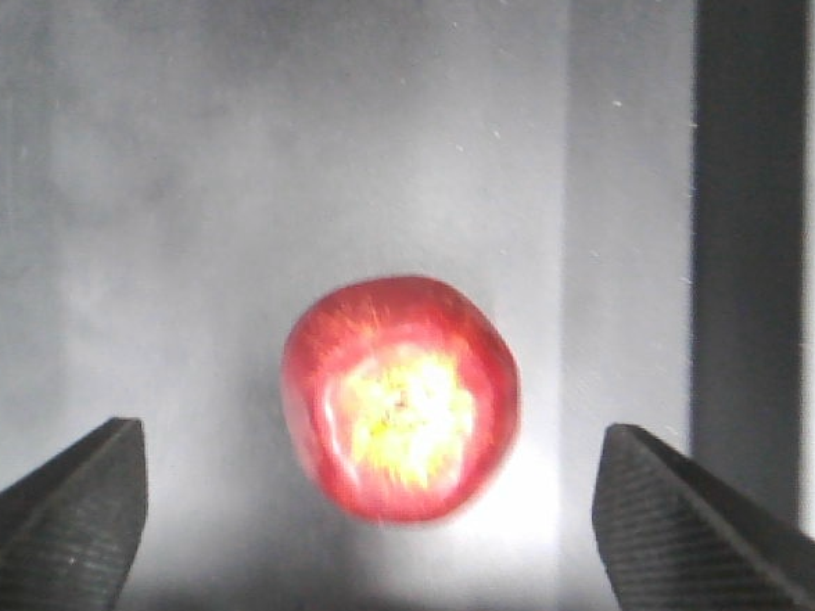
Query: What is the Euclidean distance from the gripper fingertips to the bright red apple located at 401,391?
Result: 2.4 inches
